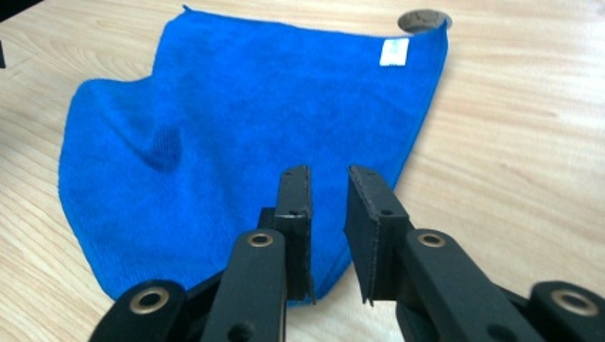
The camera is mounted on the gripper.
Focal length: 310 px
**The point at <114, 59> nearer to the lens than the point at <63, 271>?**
Nope.

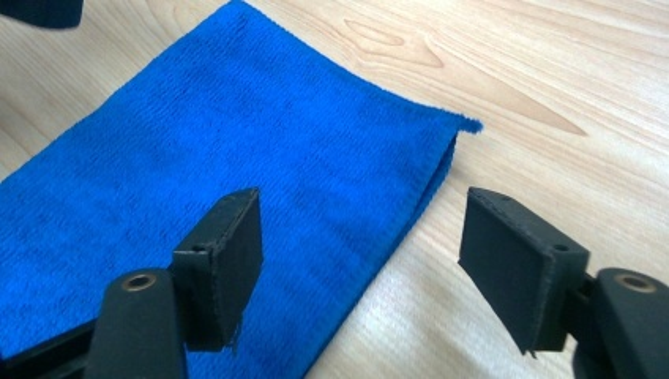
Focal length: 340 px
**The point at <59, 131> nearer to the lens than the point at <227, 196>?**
Nope.

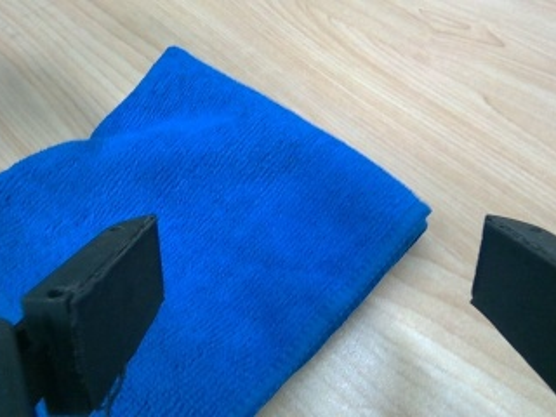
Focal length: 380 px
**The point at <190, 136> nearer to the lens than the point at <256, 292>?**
Nope.

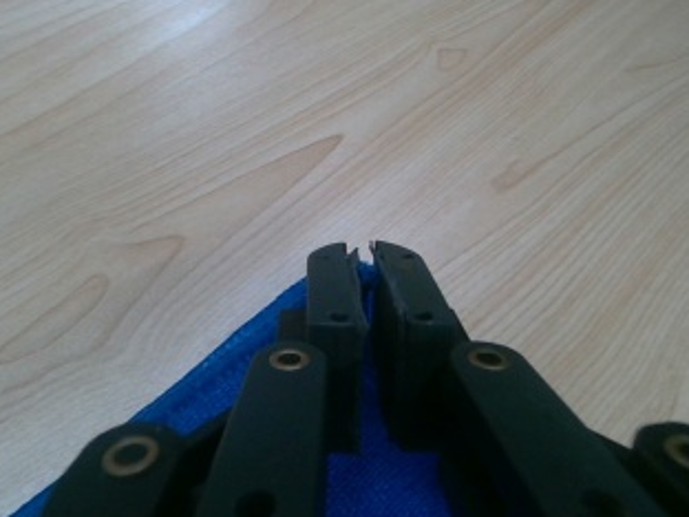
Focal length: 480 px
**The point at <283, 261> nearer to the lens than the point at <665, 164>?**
Yep.

